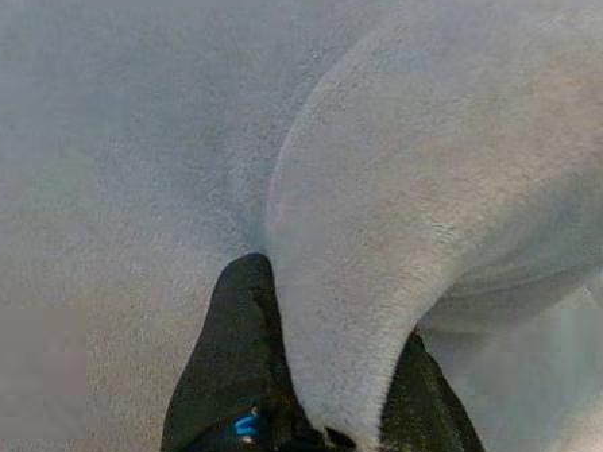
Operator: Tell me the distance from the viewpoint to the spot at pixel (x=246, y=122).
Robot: About 100 mm
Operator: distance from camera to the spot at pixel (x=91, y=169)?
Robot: About 107 mm
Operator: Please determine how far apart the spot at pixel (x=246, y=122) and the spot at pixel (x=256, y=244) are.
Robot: About 23 mm
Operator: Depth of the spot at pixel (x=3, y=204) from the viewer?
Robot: About 106 mm
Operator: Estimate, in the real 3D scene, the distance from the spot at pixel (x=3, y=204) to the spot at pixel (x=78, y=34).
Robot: About 38 mm
